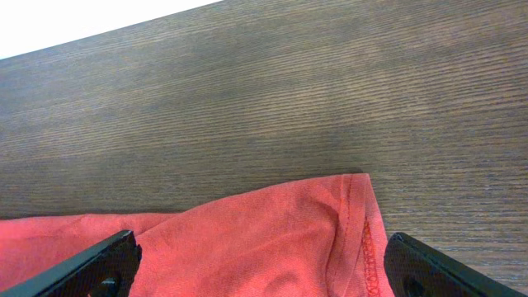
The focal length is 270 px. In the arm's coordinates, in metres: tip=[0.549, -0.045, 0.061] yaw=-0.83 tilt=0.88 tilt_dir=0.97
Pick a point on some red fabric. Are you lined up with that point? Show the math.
Red fabric: pixel (286, 239)
Where the gripper would land if lowered straight down: (292, 253)
Offset right in the image ≈ -0.004 m
Offset up in the image ≈ 0.008 m
Image right, in the arm's axes = (cos(yaw), sin(yaw)) = (cos(-0.83), sin(-0.83)) = (0.675, -0.738)
Image up, in the arm's axes = (-sin(yaw), cos(yaw)) = (0.738, 0.675)
Move = offset right · image right + offset up · image up = -0.004 · (0.675, -0.738) + 0.008 · (0.738, 0.675) = (0.003, 0.008) m
Target = tip + move = (0.549, -0.045) + (0.003, 0.008) = (0.552, -0.037) m
Length of the move = √(0.003² + 0.008²) = 0.009 m
Lined up (within 0.02 m)? 0.009 < 0.02, so yes
